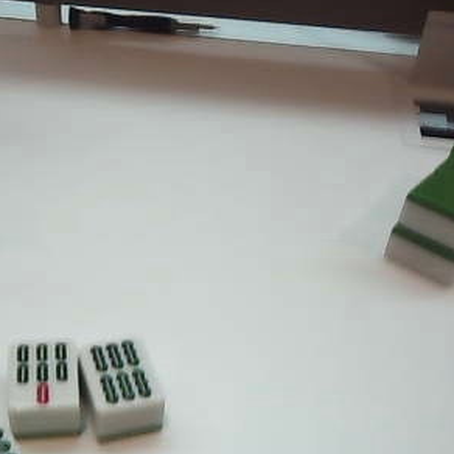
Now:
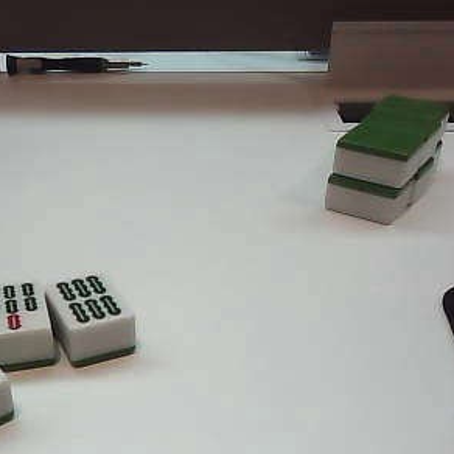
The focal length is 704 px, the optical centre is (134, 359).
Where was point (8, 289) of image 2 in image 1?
[41, 349]
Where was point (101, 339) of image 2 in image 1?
[128, 419]
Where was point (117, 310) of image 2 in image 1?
[147, 390]
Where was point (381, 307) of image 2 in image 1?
[423, 401]
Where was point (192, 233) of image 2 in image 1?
[238, 276]
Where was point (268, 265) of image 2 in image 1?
[312, 328]
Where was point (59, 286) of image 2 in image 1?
[93, 351]
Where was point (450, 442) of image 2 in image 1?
out of view
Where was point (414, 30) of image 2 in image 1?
out of view
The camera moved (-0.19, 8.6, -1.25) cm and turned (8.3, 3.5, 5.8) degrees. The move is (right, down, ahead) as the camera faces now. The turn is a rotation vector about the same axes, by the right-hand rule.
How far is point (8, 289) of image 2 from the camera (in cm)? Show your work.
In image 1: (41, 349)
Lens distortion: small
Corrected for the turn = (41, 349) rotated by (-8.3, -3.5, -5.8) degrees = (0, 464)
Disparity in y = 464 − 289 = 175 px
Pixels from centre = 464 − 359 = 105 px
Depth = (focal length × move down − pixels from centre × move ahead) ÷ disparity = (704 × 8.6 − 105 × (-1.25)) ÷ 175 = (6054.4 − (-131.25)) ÷ 175 = 6185.65 ÷ 175 = 35.3 cm
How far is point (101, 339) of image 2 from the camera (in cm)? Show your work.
In image 1: (128, 419)
Lens distortion: small
Corrected for the turn = (128, 419) rotated by (-8.3, -3.5, -5.8) degrees = (96, 526)
Disparity in y = 526 − 339 = 187 px
Pixels from centre = 526 − 359 = 167 px
Depth = (focal length × move down − pixels from centre × move ahead) ÷ disparity = (704 × 8.6 − 167 × (-1.25)) ÷ 187 = (6054.4 − (-208.75)) ÷ 187 = 6263.15 ÷ 187 = 33.5 cm
